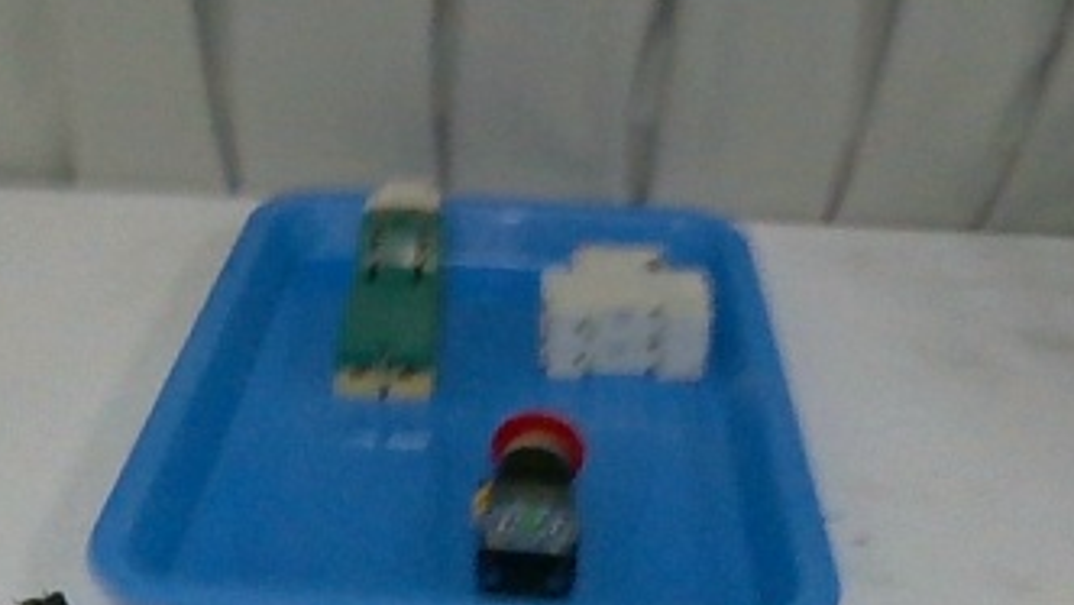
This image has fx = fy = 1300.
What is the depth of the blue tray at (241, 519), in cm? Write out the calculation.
Physical span ≈ 26.0 cm
Edge pixels: (161, 398), (803, 447)
Span in the image = √((803 - 161)² + (447 - 398)²) = 644 px
Distance from the camera = focal length × physical span / span in the image = 1300 × 26.0 / 644 = 52.5 cm
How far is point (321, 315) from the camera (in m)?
0.657
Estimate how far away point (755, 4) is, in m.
0.651
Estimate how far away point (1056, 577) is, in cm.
50.1
